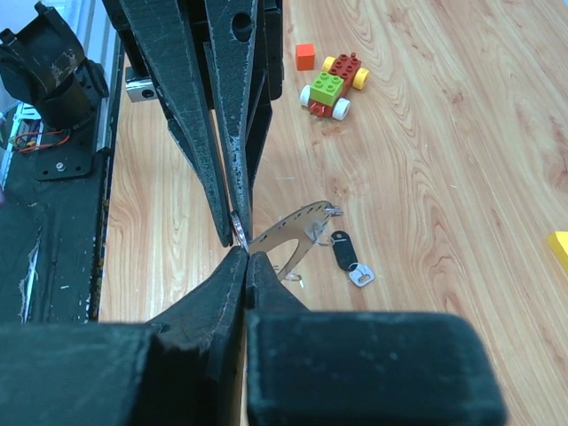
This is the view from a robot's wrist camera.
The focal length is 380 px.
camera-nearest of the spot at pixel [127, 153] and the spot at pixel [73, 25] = spot at pixel [127, 153]
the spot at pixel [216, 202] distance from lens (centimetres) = 14.4
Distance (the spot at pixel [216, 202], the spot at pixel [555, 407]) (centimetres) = 38.3
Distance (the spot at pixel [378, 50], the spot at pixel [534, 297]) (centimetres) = 39.0
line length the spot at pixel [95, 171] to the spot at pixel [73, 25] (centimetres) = 29.4
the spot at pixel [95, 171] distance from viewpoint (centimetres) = 46.0
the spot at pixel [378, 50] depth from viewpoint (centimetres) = 57.3
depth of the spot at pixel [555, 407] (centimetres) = 35.2
